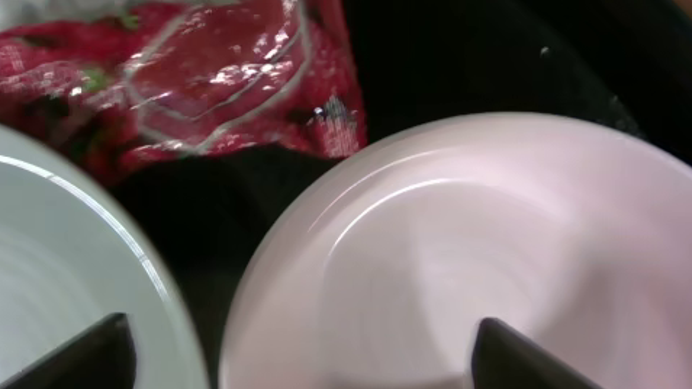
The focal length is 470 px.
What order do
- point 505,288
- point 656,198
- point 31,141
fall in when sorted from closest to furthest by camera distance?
point 656,198
point 31,141
point 505,288

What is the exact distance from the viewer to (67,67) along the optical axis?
0.427ft

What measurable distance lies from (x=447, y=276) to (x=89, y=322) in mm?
118

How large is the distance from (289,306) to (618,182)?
8.8 centimetres

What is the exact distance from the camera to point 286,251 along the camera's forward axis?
0.353ft

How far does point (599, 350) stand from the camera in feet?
0.500

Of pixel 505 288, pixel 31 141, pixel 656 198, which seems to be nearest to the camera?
pixel 656 198

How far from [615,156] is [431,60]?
0.062 m

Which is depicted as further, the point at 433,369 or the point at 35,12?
the point at 433,369

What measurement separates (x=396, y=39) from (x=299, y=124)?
0.147ft

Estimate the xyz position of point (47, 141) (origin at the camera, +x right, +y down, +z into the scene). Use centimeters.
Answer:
(-9.8, -1.7, 14.4)

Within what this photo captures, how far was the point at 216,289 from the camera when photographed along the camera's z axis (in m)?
0.153

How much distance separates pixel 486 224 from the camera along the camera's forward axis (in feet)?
0.482

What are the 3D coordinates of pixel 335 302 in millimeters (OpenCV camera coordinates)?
(-4, 34, 152)

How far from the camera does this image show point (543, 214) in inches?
5.70

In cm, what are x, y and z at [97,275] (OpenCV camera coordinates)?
(-8.1, 2.6, 14.8)

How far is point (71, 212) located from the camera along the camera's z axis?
142 millimetres

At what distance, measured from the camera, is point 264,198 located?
0.493 feet

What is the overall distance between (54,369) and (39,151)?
0.086 metres

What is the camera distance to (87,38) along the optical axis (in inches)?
4.79

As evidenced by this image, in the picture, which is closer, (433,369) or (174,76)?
(174,76)
